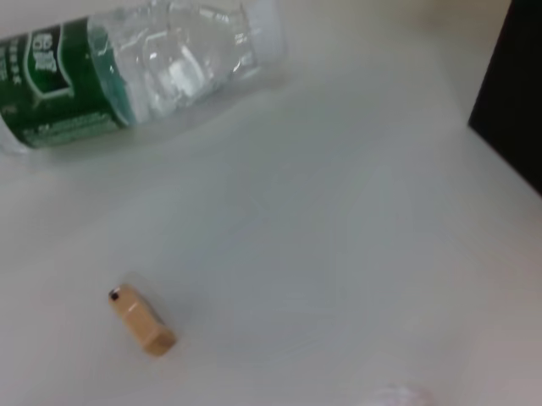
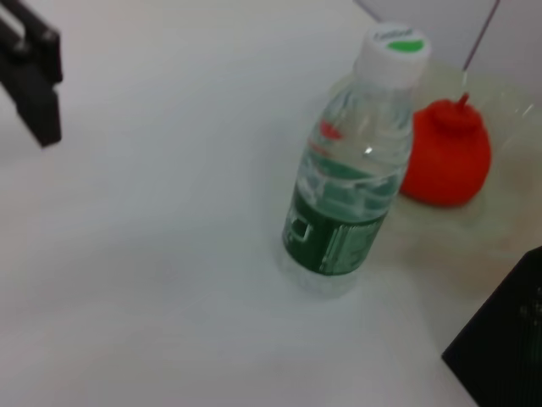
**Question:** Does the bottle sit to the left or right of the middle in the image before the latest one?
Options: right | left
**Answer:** left

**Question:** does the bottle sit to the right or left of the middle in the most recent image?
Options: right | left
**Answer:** right

